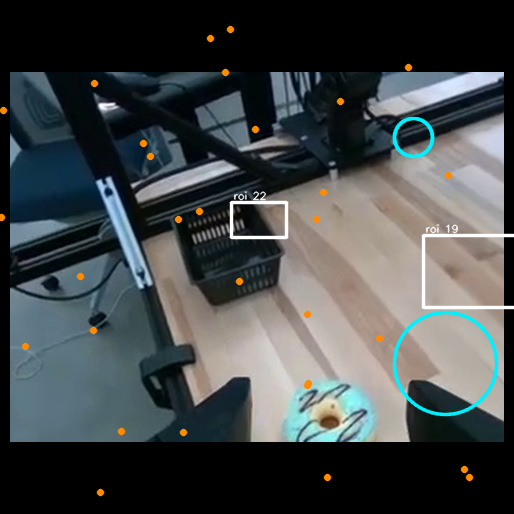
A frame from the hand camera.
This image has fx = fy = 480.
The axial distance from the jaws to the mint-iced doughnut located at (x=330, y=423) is 267 mm.
